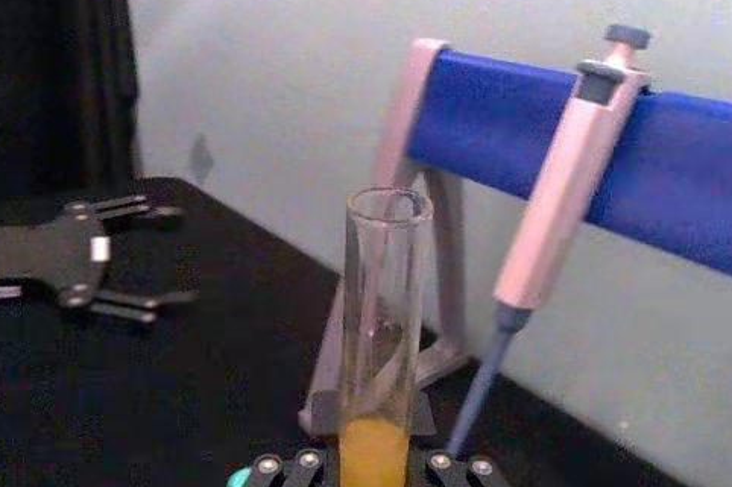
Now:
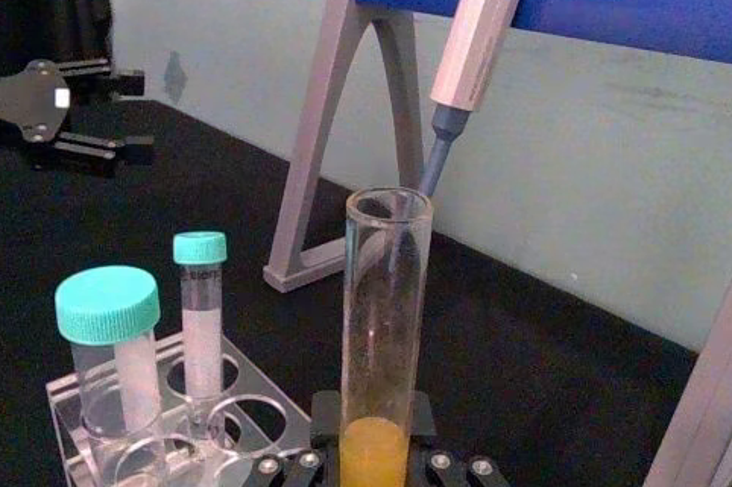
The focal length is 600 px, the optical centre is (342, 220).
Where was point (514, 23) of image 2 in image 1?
[583, 217]
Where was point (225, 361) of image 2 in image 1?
out of view
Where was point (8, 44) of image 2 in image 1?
[38, 119]
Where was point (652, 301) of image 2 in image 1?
[711, 466]
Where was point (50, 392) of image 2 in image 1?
out of view
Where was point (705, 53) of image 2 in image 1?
out of view
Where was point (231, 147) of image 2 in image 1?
[260, 242]
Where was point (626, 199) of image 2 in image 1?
[684, 359]
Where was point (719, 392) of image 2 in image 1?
out of view
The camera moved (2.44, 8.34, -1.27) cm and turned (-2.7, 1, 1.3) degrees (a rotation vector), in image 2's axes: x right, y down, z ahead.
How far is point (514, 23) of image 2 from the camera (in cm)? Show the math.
Same point in image 1: (583, 217)
Lens distortion: small
Without the rotation = (583, 217) rotated by (2.7, -1, -1.3) degrees = (571, 183)
Shift in y = 183 - 23 = 160 px
Pixels from centre = 183 - 220 = -37 px
Depth = (focal length * move down - pixels from centre * move ahead) / shift = (600 * 8.34 - (-37) * (-1.27)) / 160 = (5004 - 46.99) / 160 = 4957.01 / 160 = 31.0 cm
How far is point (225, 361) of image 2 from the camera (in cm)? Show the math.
Same point in image 1: out of view, so can't triangulate
Depth by eye ~ 26.6 cm
